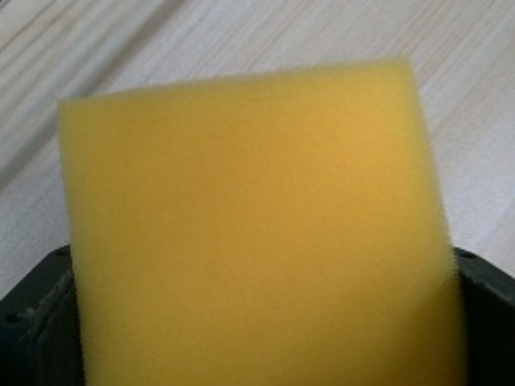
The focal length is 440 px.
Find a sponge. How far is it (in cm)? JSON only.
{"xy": [256, 268], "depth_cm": 7.7}
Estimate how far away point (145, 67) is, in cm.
12.3
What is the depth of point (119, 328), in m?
0.08
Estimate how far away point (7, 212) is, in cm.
11.5
